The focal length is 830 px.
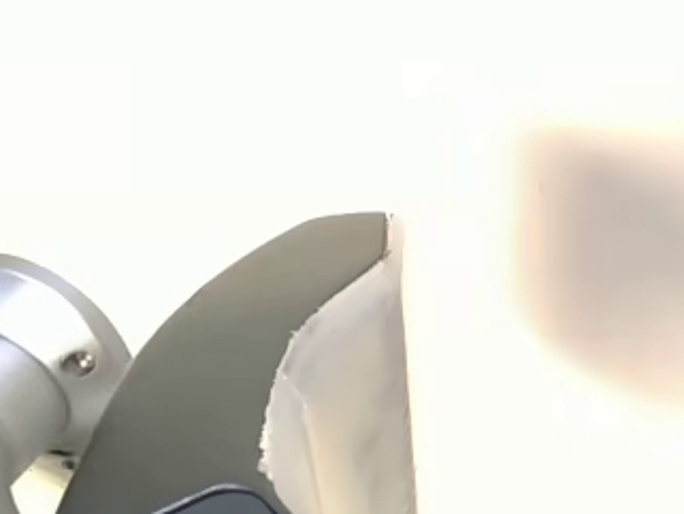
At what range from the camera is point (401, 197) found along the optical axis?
28.2 centimetres

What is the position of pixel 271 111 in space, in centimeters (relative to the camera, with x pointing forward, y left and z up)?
(28.4, 2.3, 4.8)

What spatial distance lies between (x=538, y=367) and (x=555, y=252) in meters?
0.048

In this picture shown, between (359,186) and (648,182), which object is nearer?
(648,182)

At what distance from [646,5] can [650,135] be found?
3.8cm

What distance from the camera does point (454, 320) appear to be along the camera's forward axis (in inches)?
11.77

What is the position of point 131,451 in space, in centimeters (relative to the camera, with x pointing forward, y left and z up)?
(8.0, 2.0, -1.9)

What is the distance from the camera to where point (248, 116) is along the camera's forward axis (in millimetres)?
288

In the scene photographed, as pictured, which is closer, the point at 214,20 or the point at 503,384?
the point at 214,20

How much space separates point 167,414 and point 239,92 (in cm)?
21.4

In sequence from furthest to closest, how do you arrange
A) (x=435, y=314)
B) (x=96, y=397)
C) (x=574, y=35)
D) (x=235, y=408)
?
(x=96, y=397) → (x=435, y=314) → (x=574, y=35) → (x=235, y=408)

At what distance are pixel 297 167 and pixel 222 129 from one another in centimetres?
2.9

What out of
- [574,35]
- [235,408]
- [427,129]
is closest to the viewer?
[235,408]

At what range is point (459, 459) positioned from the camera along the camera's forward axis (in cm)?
33.0

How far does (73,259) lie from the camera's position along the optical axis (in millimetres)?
347

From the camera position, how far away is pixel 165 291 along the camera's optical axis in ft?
1.110

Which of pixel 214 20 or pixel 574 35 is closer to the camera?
pixel 574 35

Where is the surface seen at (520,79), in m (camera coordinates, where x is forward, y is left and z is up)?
(0.249, -0.054, 0.053)

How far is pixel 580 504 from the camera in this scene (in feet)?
1.049

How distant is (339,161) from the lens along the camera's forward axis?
0.931 ft

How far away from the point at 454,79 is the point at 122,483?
0.665 feet

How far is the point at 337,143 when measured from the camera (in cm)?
28.1
